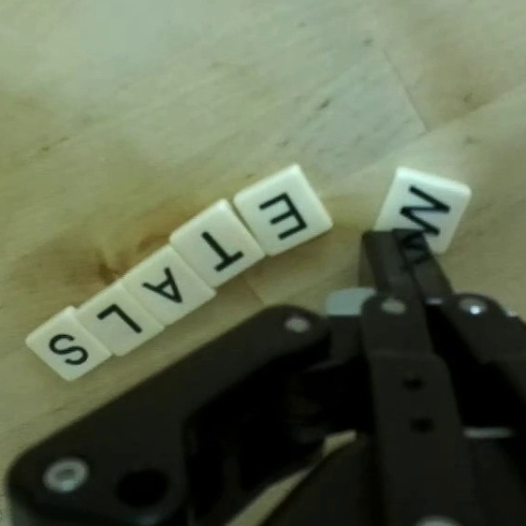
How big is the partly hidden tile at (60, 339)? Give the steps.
Physical size ≈ 2.0 cm
Opposite edges: (46, 321), (88, 372)
Size in the image = sqrt((88 - 46)^2 + (372 - 321)^2) = 66 px
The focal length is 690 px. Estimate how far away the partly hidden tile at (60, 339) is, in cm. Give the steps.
Depth = focal length * physical size / size in the image = 690 * 2.0 / 66 = 20.9 cm
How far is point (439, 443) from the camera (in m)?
0.08
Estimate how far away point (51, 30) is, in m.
0.16
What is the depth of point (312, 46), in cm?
15.5
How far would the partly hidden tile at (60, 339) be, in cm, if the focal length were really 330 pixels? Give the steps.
Depth = focal length * physical size / size in the image = 330 * 2.0 / 66 = 10.0 cm
